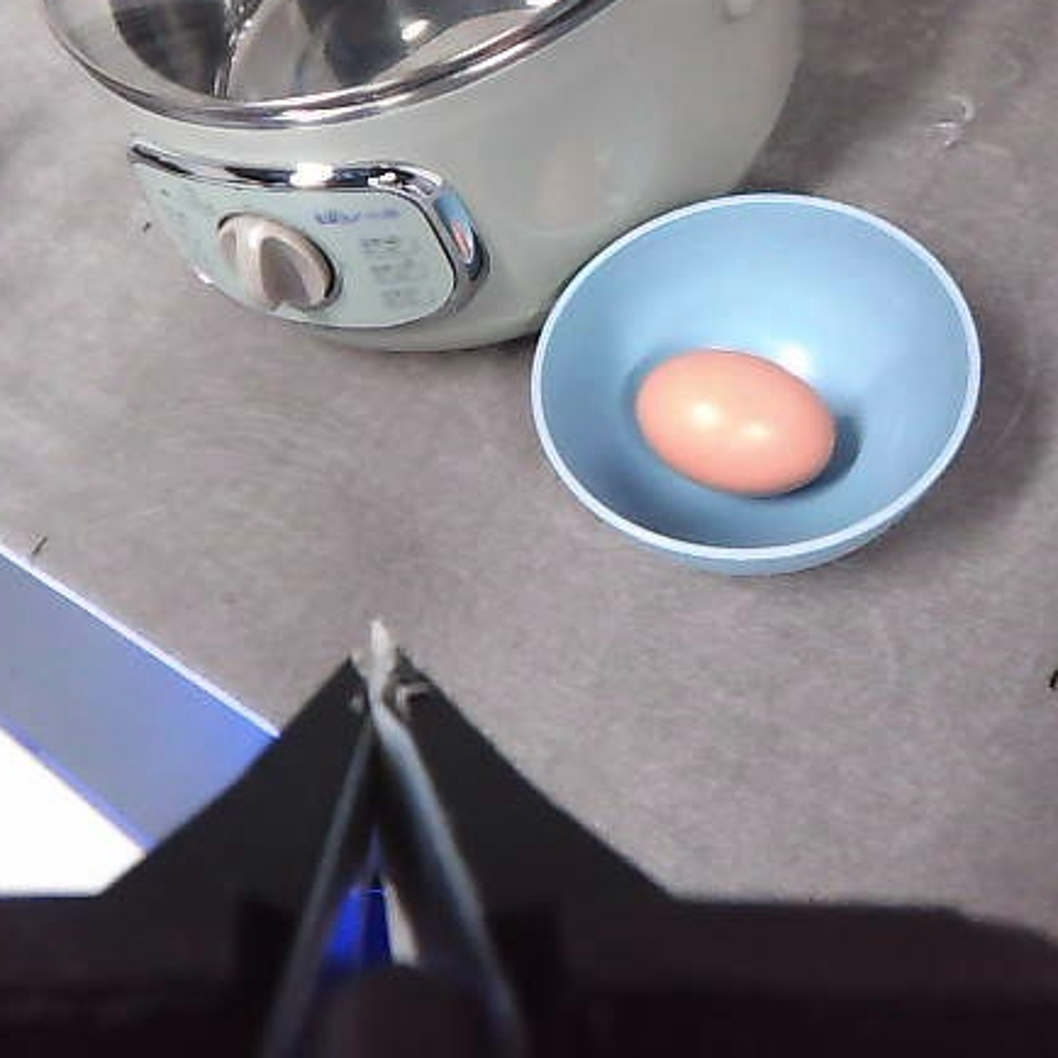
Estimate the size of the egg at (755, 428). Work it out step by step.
Actual span ~ 5.8 cm
Edges: (639, 390), (829, 453)
Span in the image = sqrt((829 - 639)**2 + (453 - 390)**2) = 200 px
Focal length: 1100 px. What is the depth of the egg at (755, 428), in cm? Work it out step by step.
Depth = focal length * actual span / span in the image = 1100 * 5.8 / 200 = 31.9 cm
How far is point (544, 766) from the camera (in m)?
0.331
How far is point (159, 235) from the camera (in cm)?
49.1
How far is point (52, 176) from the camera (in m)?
0.532
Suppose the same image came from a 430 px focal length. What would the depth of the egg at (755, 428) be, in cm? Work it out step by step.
Depth = focal length * actual span / span in the image = 430 * 5.8 / 200 = 12.5 cm
